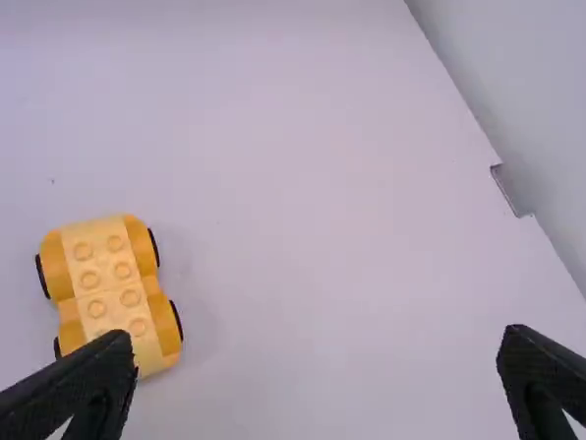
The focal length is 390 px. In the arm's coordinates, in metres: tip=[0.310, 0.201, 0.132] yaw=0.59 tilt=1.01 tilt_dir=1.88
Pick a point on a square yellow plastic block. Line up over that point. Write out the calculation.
Square yellow plastic block: at (96, 265)
Spot straight below the gripper: (207, 391)
Offset right in the image ≈ -0.072 m
Offset up in the image ≈ 0.058 m
Image right, in the arm's axes = (cos(yaw), sin(yaw)) = (cos(0.59), sin(0.59)) = (0.831, 0.556)
Image up, in the arm's axes = (-sin(yaw), cos(yaw)) = (-0.556, 0.831)
Move = offset right × image right + offset up × image up = -0.072 × (0.831, 0.556) + 0.058 × (-0.556, 0.831) = (-0.092, 0.008) m
New position = tip + move = (0.310, 0.201) + (-0.092, 0.008) = (0.218, 0.209) m
Length of the move = √((-0.092)² + 0.008²) = 0.092 m
Already lined up (within 0.02 m)? 0.092 ≥ 0.02, so no
